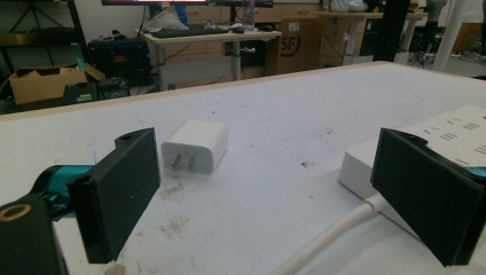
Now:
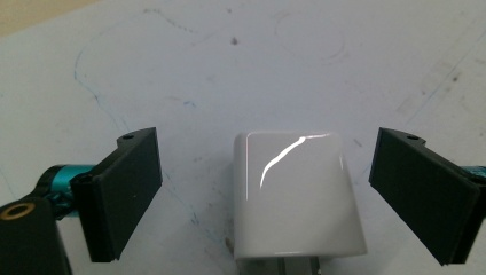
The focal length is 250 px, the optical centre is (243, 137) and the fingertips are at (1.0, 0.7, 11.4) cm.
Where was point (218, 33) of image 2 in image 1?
[207, 109]
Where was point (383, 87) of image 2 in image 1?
[281, 131]
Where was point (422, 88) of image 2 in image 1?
[305, 134]
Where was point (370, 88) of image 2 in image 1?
[273, 131]
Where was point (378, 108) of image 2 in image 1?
[272, 137]
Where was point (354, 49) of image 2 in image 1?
[275, 118]
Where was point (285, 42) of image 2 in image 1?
[239, 114]
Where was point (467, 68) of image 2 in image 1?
[340, 130]
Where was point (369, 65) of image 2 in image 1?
[279, 124]
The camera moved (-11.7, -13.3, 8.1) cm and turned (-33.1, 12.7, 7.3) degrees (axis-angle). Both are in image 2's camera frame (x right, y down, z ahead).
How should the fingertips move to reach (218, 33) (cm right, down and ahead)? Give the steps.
Same point in image 1: (207, 109)
Lens distortion: small
With the camera's turn undone = (207, 109) rotated by (33.1, -12.7, -7.3) degrees = (110, -67)
Parallax in x = 110 − 218 = -108 px
Pixels from centre = 110 − 243 = -133 px
Depth = (focal length × move right − pixels from centre × move ahead) ÷ parallax = (250 × (-11.7) − (-133) × 8.1) ÷ (-108) = (-2925 − (-1077.3)) ÷ (-108) = -1847.7 ÷ (-108) = 17.1 cm
Right of the camera = (x − centre x) × depth ÷ focal length = (218 − 243) × 17.1 ÷ 250 = -1.7 cm
Down from the camera = (y − centre y) × depth ÷ focal length = (33 − 137) × 17.1 ÷ 250 = -7.1 cm
Offset = (right, down, depth) − fingertips = (-1.7, -7.1, 17.1) − (1.0, 0.7, 11.4) = (-2.7, -7.8, 5.7) cm
If I closed now, would that point be between the fingertips? no
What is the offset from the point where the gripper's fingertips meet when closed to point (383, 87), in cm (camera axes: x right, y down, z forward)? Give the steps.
Same point in image 1: (281, 131)
Lens distortion: small
With the camera's turn undone = (281, 131) rotated by (33.1, -12.7, -7.3) degrees = (214, -36)
Parallax in x = 214 − 383 = -169 px
Pixels from centre = 214 − 243 = -29 px
Depth = (focal length × move right − pixels from centre × move ahead) ÷ parallax = (250 × (-11.7) − (-29) × 8.1) ÷ (-169) = (-2925 − (-234.9)) ÷ (-169) = -2690.1 ÷ (-169) = 15.9 cm
Right of the camera = (x − centre x) × depth ÷ focal length = (383 − 243) × 15.9 ÷ 250 = 8.9 cm
Down from the camera = (y − centre y) × depth ÷ focal length = (87 − 137) × 15.9 ÷ 250 = -3.2 cm
Offset = (right, down, depth) − fingertips = (8.9, -3.2, 15.9) − (1.0, 0.7, 11.4) = (7.9, -3.9, 4.5) cm
If I closed now, would that point be between the fingertips? no
